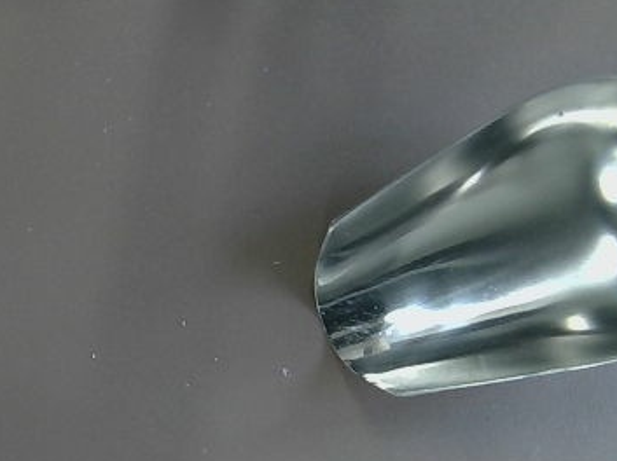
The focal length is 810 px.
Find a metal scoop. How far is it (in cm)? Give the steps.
Location: (567, 240)
Opposite edges: (519, 105), (580, 367)
Apparent size = √((580 - 519)² + (367 - 105)²) = 269 px
Real size ≈ 9.6 cm
Distance from the camera = focal length × real size / apparent size = 810 × 9.6 / 269 = 28.9 cm
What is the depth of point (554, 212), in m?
0.294
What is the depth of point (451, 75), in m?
0.321
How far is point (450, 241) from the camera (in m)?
0.299
